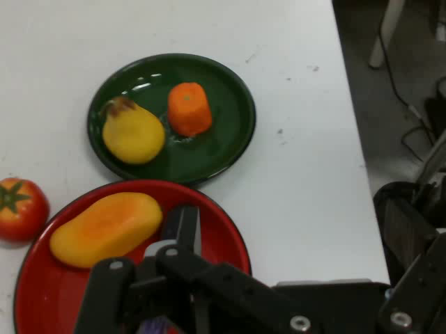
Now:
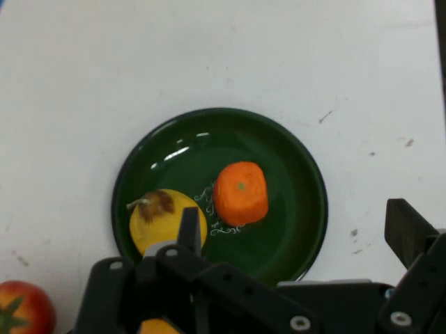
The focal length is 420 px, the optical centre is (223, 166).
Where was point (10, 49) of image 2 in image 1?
out of view
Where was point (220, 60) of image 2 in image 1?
[166, 28]
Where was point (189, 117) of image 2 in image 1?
[144, 63]
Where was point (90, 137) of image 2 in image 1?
[66, 90]
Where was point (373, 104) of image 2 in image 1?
[287, 46]
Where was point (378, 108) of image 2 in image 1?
[290, 49]
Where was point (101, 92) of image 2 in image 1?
[72, 59]
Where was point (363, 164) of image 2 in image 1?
[282, 86]
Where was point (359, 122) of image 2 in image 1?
[277, 59]
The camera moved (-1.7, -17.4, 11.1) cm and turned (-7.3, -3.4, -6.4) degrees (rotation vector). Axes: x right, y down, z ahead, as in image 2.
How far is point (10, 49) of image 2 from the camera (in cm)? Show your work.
In image 1: out of view, so can't triangulate
Depth ~ 53.0 cm
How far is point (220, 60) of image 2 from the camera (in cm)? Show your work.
In image 1: (166, 28)
Lens distortion: small
With the camera's turn undone = (166, 28) rotated by (7.3, 3.4, 6.4) degrees = (208, -38)
Shift in y = -38 - 60 = -98 px
Pixels from centre = -38 - 166 = -204 px
Depth = (focal length * move down - pixels from centre * move ahead) / shift = (420 * (-17.4) - (-204) * 11.1) / (-98) = (-7308 - (-2264.4)) / (-98) = -5043.6 / (-98) = 51.5 cm
